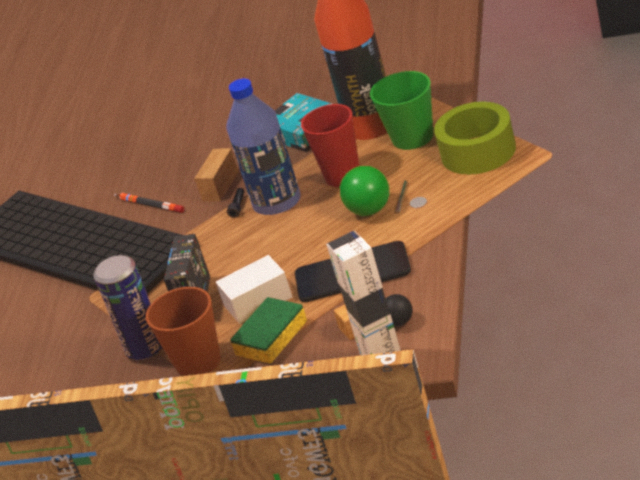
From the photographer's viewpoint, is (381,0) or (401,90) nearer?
(401,90)

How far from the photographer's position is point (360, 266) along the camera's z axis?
2.01 metres

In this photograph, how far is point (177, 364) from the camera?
217.1cm

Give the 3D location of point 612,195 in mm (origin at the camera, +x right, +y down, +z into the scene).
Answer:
(626, -95, 3790)

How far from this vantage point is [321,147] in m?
2.39

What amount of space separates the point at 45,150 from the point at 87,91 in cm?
16.1

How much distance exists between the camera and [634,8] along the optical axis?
4.24 m

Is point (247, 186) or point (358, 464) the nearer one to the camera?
point (358, 464)

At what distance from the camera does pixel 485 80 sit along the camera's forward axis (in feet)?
14.05

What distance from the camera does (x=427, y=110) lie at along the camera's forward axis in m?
2.44

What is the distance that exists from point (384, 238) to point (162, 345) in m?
0.34

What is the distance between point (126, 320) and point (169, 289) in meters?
0.08

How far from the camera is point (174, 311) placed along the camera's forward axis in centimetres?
219.5

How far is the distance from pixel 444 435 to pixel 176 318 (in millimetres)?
1228

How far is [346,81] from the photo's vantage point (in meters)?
2.46

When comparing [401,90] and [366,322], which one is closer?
[366,322]

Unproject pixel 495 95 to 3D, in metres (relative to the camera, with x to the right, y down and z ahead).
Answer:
(0.418, -0.344, 4.217)
